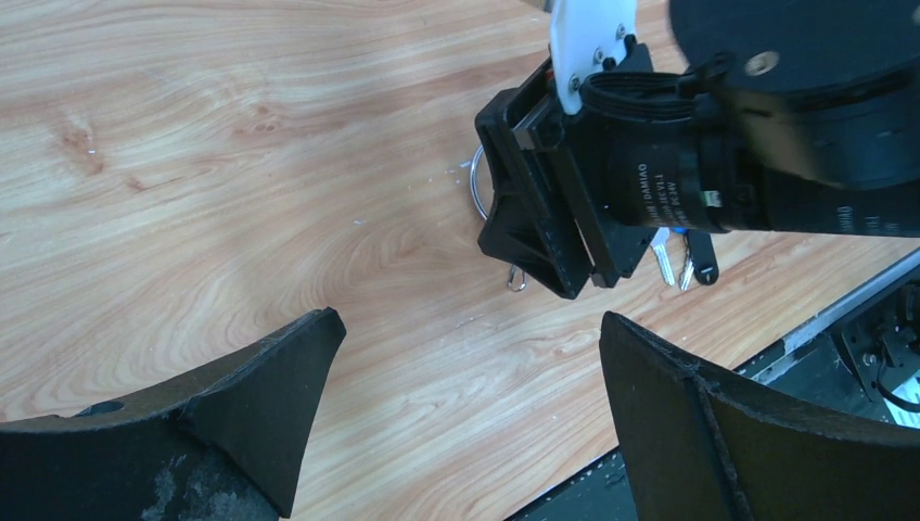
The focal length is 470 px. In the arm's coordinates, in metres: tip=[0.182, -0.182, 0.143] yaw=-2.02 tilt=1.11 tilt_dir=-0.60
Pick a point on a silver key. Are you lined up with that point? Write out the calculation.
Silver key: at (662, 263)
Going straight down, the gripper lands at: (397, 337)
Error right in the picture ≈ 0.192 m
Error up in the picture ≈ 0.058 m
Picture right, in the arm's axes = (cos(yaw), sin(yaw)) = (cos(-2.02), sin(-2.02)) = (-0.434, -0.901)
Picture up, in the arm's axes = (-sin(yaw), cos(yaw)) = (0.901, -0.434)
Move = error right · picture right + error up · picture up = 0.192 · (-0.434, -0.901) + 0.058 · (0.901, -0.434) = (-0.031, -0.198) m
Goal = tip + move = (0.182, -0.182) + (-0.031, -0.198) = (0.151, -0.380) m
Length of the move = √((-0.031)² + (-0.198)²) = 0.200 m
Lined up (within 0.02 m)? 0.200 ≥ 0.02, so no
